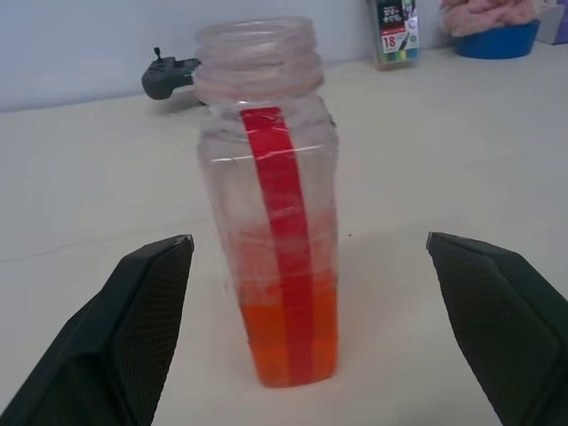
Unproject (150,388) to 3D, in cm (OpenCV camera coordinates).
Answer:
(-2.7, 3.4, 7.0)

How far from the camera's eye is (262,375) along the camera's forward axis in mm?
172

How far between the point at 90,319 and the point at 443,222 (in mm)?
253

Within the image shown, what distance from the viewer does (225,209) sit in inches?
4.82

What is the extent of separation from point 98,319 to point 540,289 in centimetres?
8.1

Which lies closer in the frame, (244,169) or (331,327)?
(244,169)

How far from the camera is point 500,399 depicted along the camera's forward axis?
0.07 metres

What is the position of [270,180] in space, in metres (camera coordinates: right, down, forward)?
(-0.005, -0.012, 0.117)

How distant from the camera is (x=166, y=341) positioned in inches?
3.11

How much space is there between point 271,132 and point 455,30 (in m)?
0.63

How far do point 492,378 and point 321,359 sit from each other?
104 millimetres

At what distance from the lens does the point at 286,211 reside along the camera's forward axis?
0.407ft

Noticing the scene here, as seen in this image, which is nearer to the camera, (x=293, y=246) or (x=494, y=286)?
(x=494, y=286)

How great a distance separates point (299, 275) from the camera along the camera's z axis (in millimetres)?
138

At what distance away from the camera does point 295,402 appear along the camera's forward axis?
0.17 meters

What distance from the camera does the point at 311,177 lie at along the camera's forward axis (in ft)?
0.39

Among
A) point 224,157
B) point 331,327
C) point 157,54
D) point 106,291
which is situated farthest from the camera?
point 157,54

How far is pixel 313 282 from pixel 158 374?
78mm

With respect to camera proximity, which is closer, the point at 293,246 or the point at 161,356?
the point at 161,356

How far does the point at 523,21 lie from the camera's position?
1.821 ft

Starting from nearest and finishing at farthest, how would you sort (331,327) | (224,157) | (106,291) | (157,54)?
(106,291) → (224,157) → (331,327) → (157,54)

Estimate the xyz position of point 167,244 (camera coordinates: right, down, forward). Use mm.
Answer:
(-30, 7, 89)
